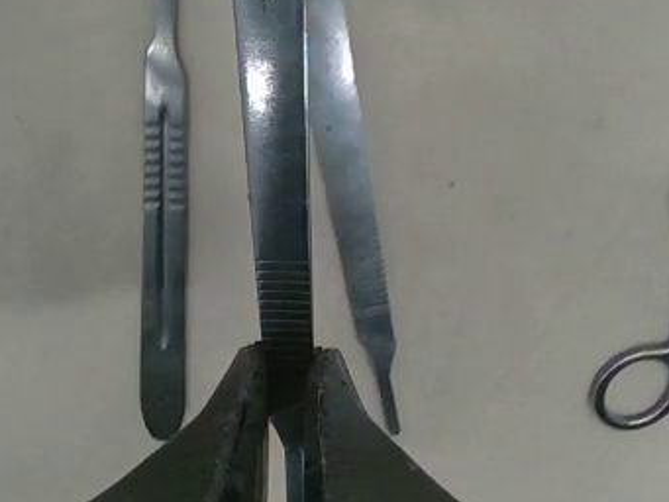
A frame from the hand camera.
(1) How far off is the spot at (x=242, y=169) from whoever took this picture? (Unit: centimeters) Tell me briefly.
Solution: The camera is 17.5 cm from the spot at (x=242, y=169).
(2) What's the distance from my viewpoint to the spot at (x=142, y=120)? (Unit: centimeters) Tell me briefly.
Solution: 16.7 cm.
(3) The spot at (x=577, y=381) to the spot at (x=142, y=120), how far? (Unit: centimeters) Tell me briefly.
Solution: 13.8 cm
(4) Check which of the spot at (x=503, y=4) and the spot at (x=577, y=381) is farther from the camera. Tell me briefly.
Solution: That's the spot at (x=577, y=381).
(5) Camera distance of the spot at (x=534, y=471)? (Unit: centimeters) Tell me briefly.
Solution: Close to 23.3 cm.
